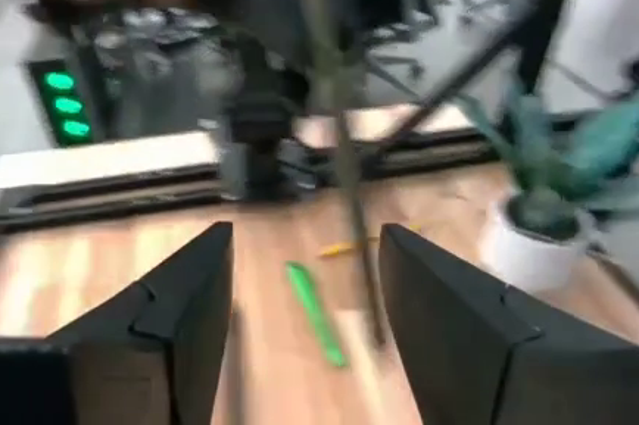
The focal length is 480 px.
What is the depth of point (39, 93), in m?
2.042
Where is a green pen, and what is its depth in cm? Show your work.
Position in the image: (299, 275)
Edges: (292, 261), (342, 367)
Size in the image = √((342 − 292)² + (367 − 261)²) = 117 px
Actual size ≈ 13.6 cm
Depth = focal length × actual size / size in the image = 480 × 13.6 / 117 = 55.8 cm
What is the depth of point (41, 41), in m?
2.139
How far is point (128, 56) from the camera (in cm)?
280.3
